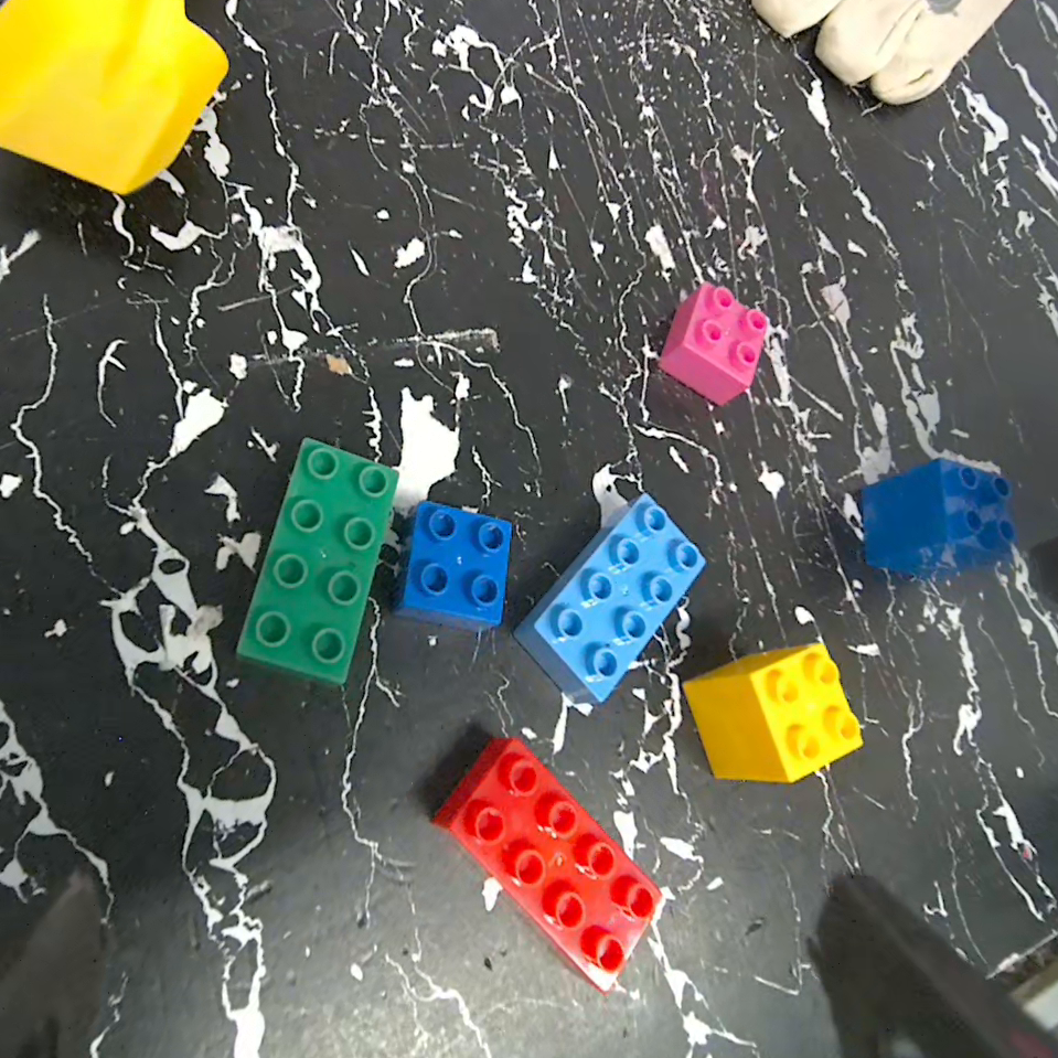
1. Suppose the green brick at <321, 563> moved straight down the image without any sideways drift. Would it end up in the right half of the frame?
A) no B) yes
A
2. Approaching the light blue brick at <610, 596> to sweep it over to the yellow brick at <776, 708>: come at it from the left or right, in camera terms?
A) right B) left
B
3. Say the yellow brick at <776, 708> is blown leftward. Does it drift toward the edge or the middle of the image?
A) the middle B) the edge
A
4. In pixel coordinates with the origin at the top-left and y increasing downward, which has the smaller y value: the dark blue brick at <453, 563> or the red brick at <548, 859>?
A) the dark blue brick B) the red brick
A
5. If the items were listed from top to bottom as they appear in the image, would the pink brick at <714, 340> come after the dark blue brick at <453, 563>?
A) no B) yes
A
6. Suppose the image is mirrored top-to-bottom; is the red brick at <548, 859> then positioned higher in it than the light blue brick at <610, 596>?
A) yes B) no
A
